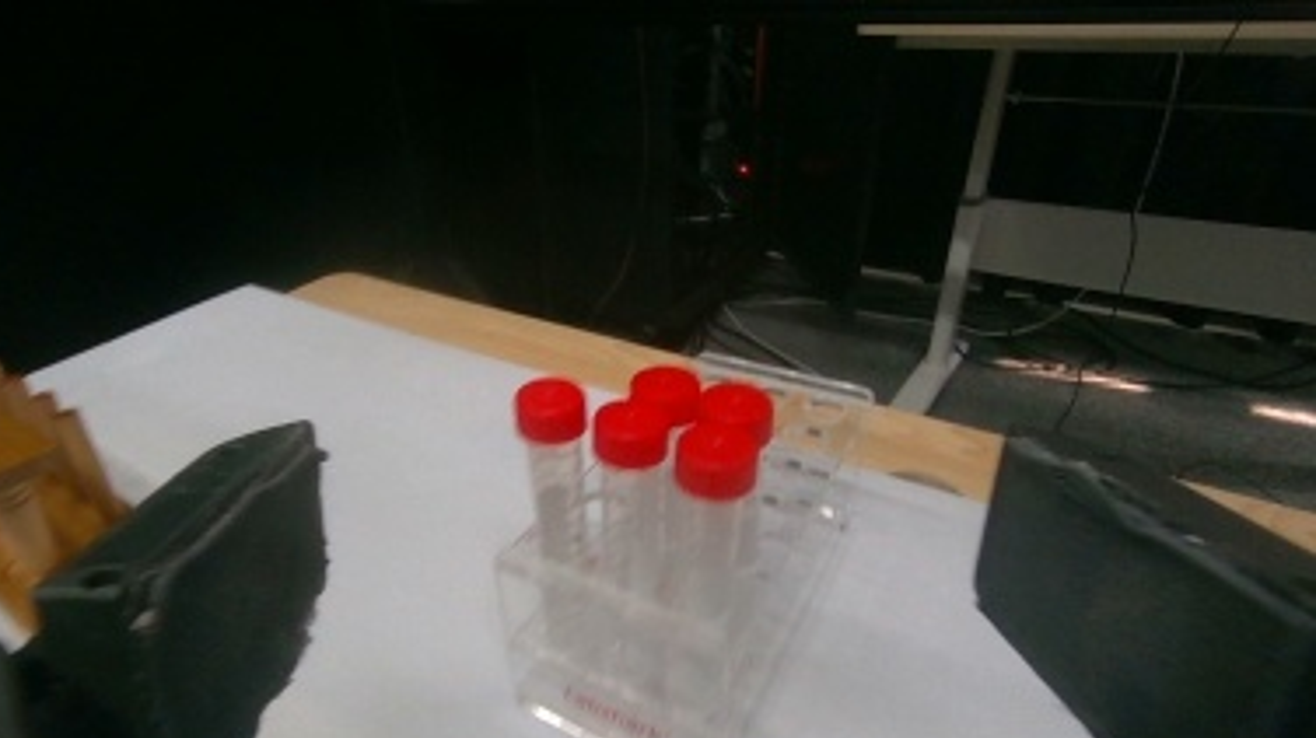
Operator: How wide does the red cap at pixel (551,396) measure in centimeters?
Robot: Approx. 1.8 cm.
